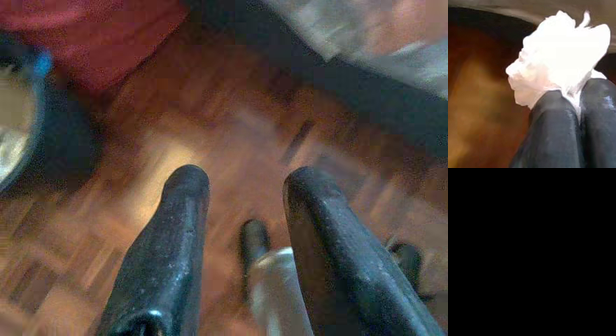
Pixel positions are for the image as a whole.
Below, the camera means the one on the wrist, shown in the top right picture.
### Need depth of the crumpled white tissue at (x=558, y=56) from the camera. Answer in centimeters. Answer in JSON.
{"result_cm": 9.7}

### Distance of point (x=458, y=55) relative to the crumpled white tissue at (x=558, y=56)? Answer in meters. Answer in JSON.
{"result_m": 0.829}

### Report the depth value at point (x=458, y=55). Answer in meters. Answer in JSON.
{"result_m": 0.885}

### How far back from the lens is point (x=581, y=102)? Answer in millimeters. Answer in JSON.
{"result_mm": 77}

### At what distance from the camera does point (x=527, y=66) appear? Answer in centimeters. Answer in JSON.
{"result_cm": 10.3}

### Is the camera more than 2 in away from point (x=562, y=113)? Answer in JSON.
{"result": true}

